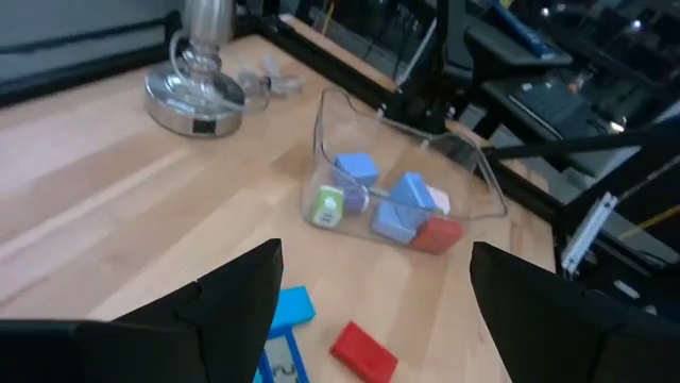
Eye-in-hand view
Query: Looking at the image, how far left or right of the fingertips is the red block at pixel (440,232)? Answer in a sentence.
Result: The lateral offset of the red block at pixel (440,232) from the gripper fingertips is 12 centimeters right.
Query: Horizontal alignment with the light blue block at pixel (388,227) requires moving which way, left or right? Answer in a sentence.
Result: To reach the light blue block at pixel (388,227), the hand has to go right.
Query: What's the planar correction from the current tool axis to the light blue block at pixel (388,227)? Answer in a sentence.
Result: To center the light blue block at pixel (388,227) on the tool axis, the gripper moves 5 centimeters right and 13 centimeters down.
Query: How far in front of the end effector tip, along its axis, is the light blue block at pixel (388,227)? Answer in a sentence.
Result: Depth-wise, along the approach, the light blue block at pixel (388,227) lies in front of the fingers by 30 centimeters.
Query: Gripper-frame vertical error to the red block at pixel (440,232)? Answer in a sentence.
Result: The gripper's vertical error to the red block at pixel (440,232), expressed in its own frame, is 14 centimeters down.
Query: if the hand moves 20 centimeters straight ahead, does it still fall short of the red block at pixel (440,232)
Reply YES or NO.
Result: YES
